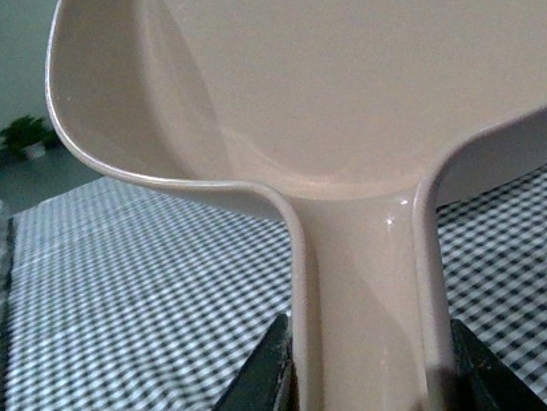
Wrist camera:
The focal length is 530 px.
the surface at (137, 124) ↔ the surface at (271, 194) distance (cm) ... 11.5
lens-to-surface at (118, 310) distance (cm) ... 79.5
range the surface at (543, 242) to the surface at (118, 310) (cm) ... 59.6
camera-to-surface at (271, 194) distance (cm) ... 10.1
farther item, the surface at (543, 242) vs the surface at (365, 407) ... surface at (543, 242)
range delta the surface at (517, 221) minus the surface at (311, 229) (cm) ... 58.8
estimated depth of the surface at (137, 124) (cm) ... 20.1
